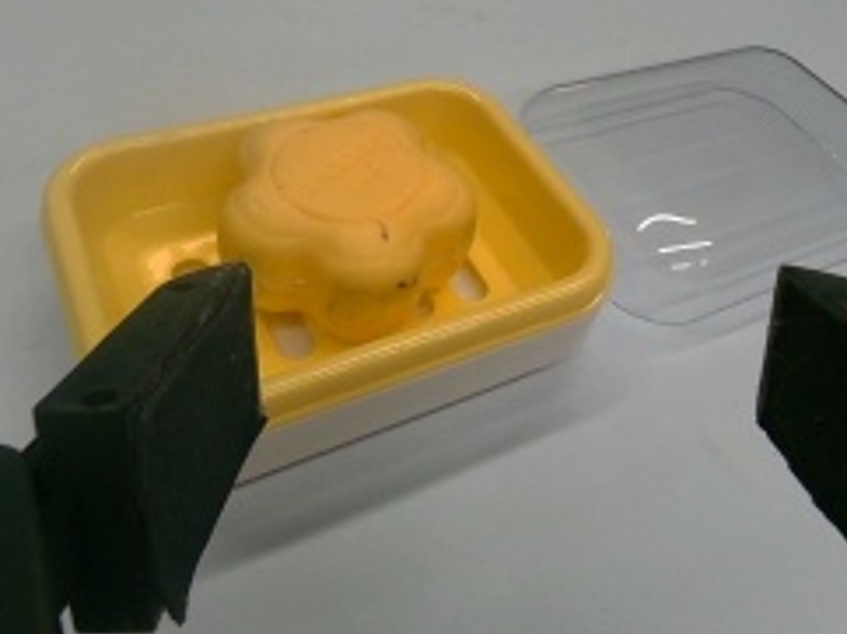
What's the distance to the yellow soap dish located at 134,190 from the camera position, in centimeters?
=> roughly 20.2 centimeters
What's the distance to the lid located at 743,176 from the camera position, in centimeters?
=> roughly 28.1 centimeters
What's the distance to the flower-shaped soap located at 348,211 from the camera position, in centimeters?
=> roughly 17.8 centimeters
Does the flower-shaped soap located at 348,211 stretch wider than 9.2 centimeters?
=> no
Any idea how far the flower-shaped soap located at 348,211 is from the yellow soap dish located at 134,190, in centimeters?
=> roughly 6.5 centimeters
